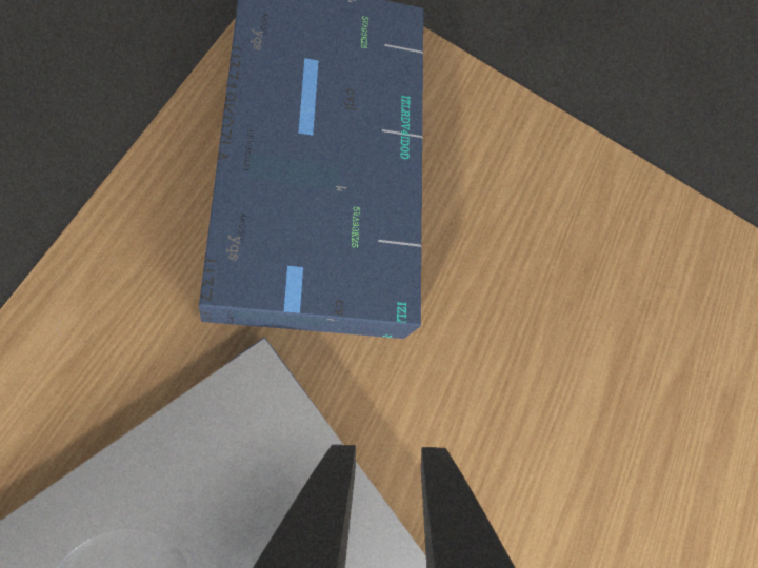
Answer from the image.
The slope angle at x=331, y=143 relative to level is 0 degrees.
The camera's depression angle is 68 degrees.
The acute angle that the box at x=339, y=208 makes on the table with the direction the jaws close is 90 degrees.
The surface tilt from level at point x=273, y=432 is 0 degrees.
